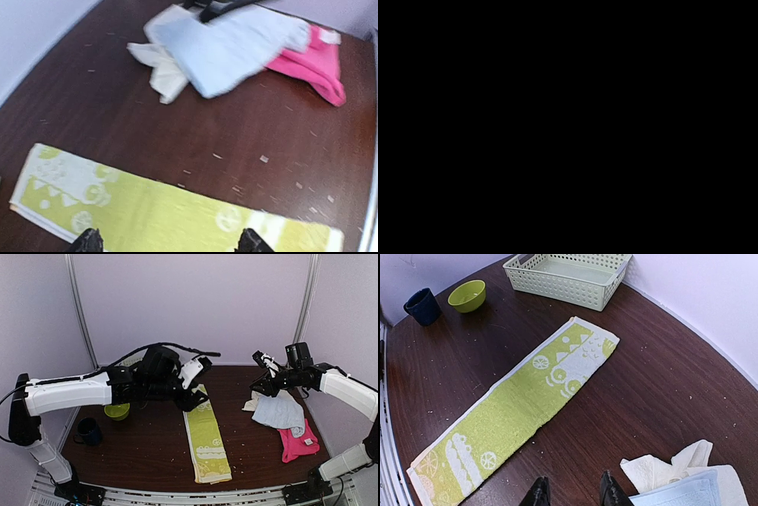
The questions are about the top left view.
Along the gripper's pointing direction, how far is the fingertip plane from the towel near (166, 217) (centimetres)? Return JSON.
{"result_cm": 17.0}
